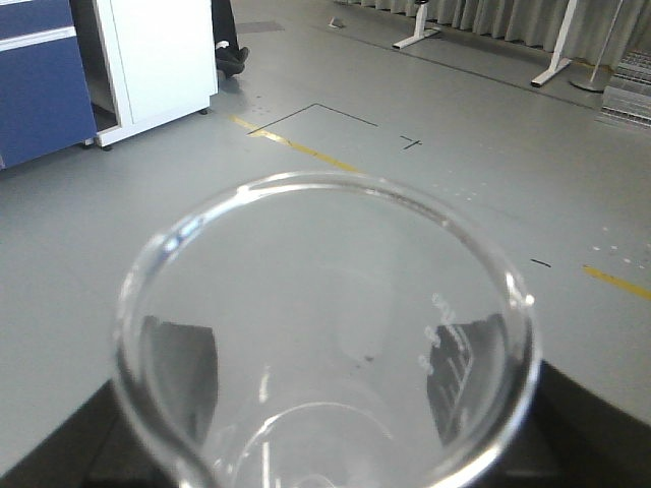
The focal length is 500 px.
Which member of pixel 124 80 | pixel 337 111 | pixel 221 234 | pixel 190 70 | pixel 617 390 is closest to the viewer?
pixel 221 234

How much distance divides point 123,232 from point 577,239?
1.715m

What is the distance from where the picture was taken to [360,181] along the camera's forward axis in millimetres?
125

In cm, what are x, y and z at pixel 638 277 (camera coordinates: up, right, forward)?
(-17.8, 112.4, 181.4)

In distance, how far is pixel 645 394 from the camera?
4.596 ft

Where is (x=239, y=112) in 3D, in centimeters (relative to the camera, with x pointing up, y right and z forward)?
(62.3, -45.8, 271.9)

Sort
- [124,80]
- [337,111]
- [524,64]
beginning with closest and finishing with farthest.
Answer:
[124,80] → [337,111] → [524,64]

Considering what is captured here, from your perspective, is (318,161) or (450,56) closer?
(318,161)

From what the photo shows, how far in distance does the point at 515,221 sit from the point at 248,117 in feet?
4.731

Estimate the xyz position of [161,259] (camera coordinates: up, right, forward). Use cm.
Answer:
(-0.7, -3.7, 11.4)

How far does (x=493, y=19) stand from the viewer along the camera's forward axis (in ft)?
13.003

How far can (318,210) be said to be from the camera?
127mm

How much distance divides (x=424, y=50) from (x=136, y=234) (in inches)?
109.45

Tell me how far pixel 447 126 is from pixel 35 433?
2290 mm

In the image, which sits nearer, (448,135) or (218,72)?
(448,135)

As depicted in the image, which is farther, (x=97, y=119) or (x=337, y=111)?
(x=337, y=111)

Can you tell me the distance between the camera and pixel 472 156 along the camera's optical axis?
2.471 m

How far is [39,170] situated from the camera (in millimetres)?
2120

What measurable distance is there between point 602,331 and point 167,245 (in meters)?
1.754

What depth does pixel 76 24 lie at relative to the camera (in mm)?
2126

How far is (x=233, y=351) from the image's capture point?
0.172 meters

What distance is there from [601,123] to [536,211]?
1.170 meters

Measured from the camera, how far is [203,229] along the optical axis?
4.61 inches
